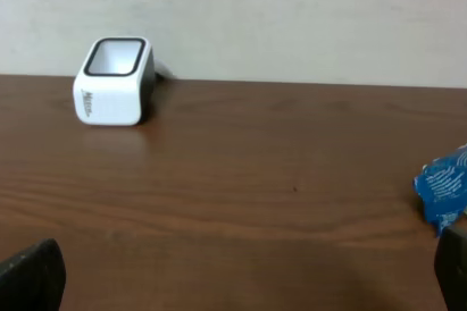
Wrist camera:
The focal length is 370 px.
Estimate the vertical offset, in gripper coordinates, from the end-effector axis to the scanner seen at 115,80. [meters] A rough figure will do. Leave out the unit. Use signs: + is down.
0.06
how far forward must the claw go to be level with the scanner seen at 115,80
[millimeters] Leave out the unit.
370
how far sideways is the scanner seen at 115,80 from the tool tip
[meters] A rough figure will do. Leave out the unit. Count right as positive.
-0.16
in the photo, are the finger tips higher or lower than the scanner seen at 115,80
lower
